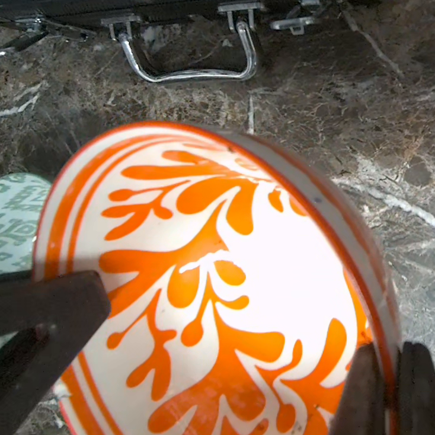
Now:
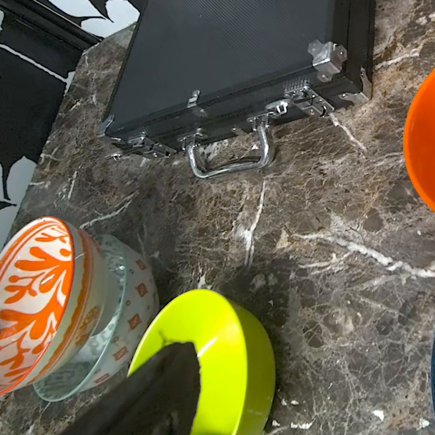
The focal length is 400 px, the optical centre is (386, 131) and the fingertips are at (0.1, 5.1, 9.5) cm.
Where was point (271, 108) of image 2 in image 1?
[258, 2]
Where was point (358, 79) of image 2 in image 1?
out of view
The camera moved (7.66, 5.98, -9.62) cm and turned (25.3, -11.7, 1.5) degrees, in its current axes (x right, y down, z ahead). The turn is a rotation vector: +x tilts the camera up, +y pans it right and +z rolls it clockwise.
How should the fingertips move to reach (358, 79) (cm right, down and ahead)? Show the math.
Match in image 1: out of view, so can't triangulate
Estimated depth: about 32.7 cm
Right of the camera: about -2.2 cm
Down from the camera: about -4.0 cm
From the fingertips = (right, down, depth) - fingertips = (-2.2, -4.0, 32.7) - (0.1, 5.1, 9.5) = (-2.3, -9.1, 23.2) cm
Would closing now pinch that exact spot? no
